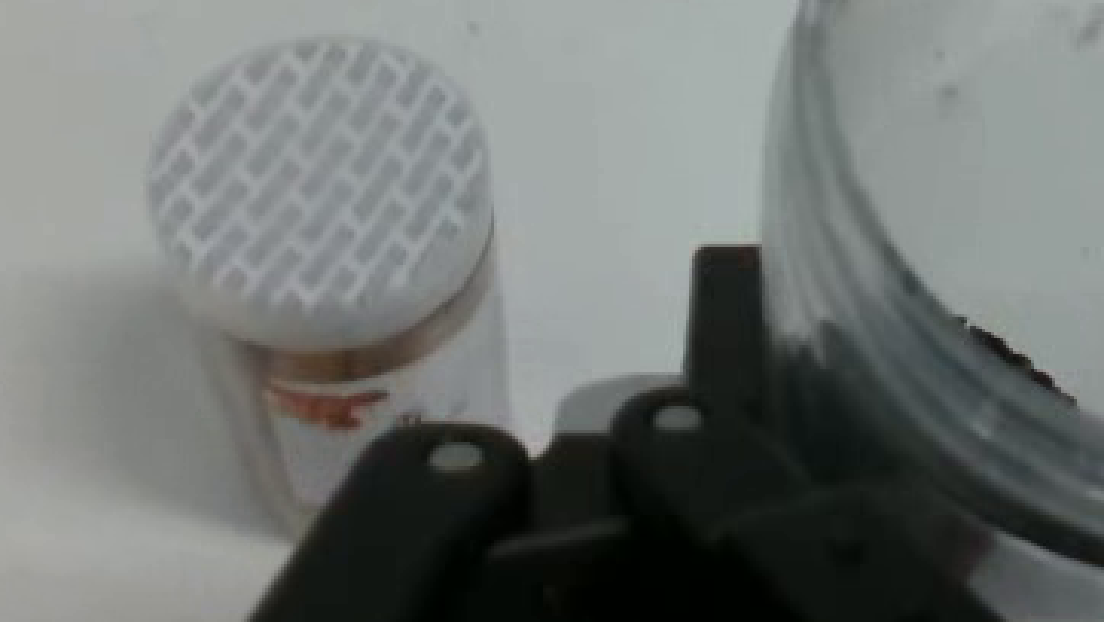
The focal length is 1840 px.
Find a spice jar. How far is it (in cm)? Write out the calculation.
Location: (321, 202)
Opposite edges: (200, 322), (489, 200)
Size in the image = sqrt((489 - 200)^2 + (322 - 200)^2) = 314 px
True size ≈ 5.8 cm
Distance = focal length * true size / size in the image = 1840 * 5.8 / 314 = 34.0 cm
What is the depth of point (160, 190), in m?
0.347
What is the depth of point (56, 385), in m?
0.452
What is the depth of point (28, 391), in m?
0.450
